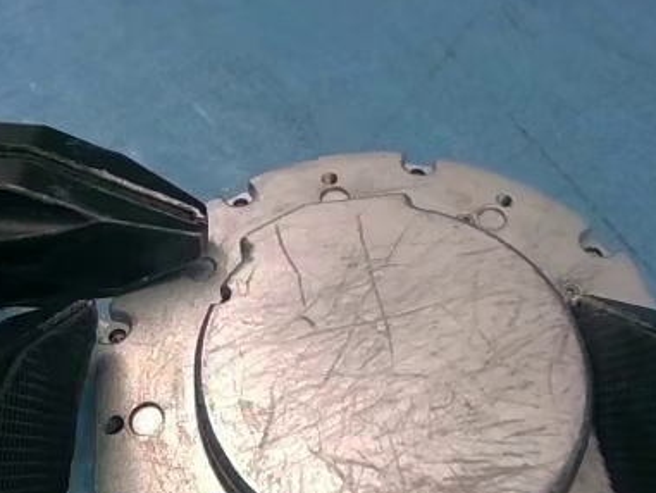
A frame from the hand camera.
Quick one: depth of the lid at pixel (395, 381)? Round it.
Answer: Measured from the camera, the lid at pixel (395, 381) is 9 cm away.
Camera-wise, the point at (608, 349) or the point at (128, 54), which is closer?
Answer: Out of the point at (608, 349) and the point at (128, 54), closest to the camera is the point at (608, 349).
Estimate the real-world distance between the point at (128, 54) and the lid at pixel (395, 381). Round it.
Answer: Taking depth into account, the point at (128, 54) and the lid at pixel (395, 381) are 15 cm apart.
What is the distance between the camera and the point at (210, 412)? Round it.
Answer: Judging by eye, the point at (210, 412) is 9 cm from the camera.
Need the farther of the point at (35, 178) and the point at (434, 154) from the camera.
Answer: In this photo, of the point at (35, 178) and the point at (434, 154), the more distant one is the point at (434, 154).
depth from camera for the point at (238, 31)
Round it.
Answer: The point at (238, 31) is at a depth of 20 cm.
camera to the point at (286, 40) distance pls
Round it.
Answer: The distance from the camera to the point at (286, 40) is 20 cm.
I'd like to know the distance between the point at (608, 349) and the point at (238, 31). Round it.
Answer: The Euclidean distance from the point at (608, 349) to the point at (238, 31) measures 15 cm.
